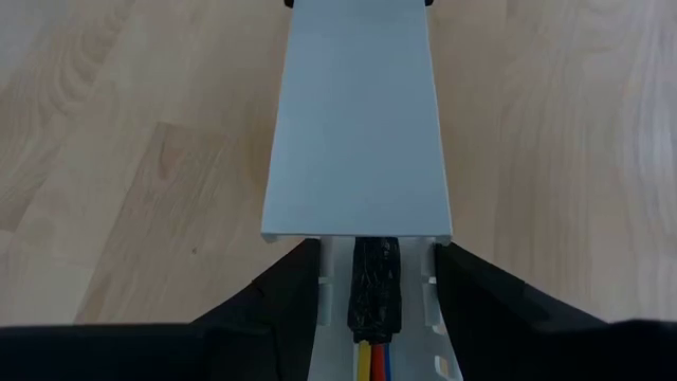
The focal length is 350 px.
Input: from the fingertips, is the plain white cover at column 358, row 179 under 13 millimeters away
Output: no
